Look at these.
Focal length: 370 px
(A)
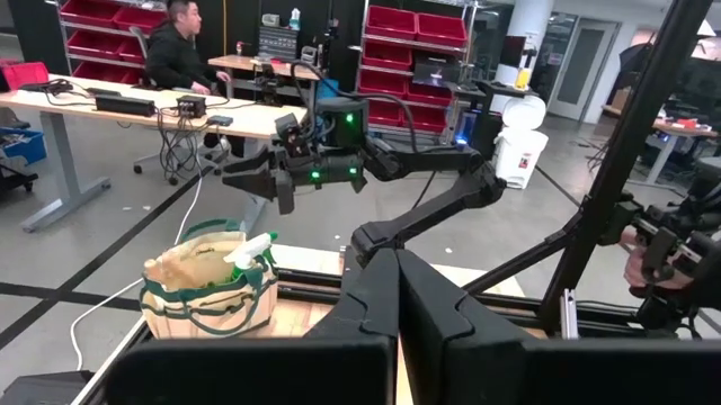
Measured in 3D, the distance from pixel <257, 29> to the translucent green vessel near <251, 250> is 4.70 meters.
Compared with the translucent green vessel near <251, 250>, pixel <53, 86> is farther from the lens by 1.45 meters.
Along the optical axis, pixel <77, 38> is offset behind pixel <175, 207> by 1.55 meters.
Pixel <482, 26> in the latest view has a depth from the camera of 4.59 meters.
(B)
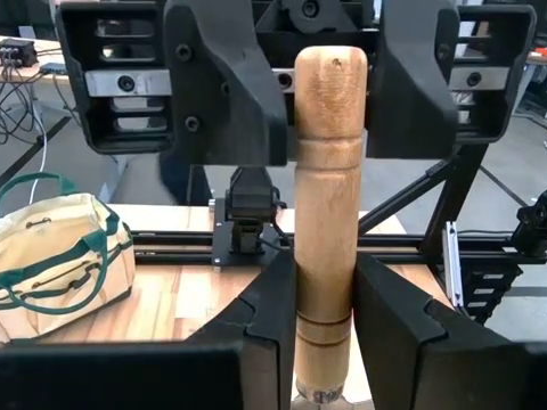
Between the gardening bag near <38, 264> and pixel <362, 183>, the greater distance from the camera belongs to pixel <362, 183>.
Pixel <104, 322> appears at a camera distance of 0.55 meters.
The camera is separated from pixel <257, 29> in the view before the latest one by 4.54 meters.
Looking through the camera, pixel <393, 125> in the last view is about 0.10 meters away.
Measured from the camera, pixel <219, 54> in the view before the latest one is 4.59 meters away.
